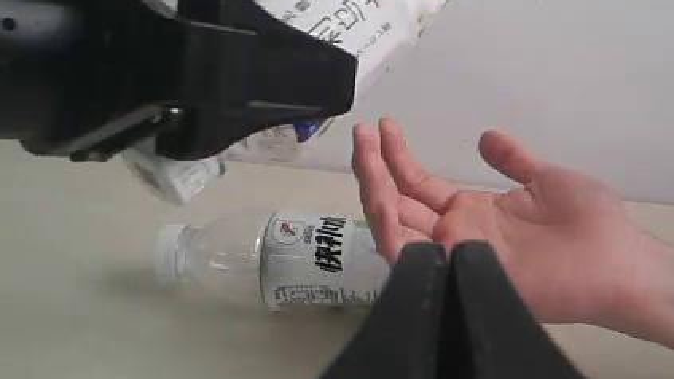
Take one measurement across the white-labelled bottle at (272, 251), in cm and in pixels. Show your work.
True size ≈ 6.1 cm
Edges: (269, 306), (275, 212)
Size in pixels = √((275 - 269)² + (306 - 212)²) = 94 px
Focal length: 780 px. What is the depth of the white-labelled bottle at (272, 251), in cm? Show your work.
Depth = focal length · true size / size in pixels = 780 · 6.1 / 94 = 50.6 cm
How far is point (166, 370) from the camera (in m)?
0.49
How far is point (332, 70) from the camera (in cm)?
24.3
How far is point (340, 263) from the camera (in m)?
0.52
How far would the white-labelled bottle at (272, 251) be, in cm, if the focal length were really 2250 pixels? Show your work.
Depth = focal length · true size / size in pixels = 2250 · 6.1 / 94 = 146.0 cm
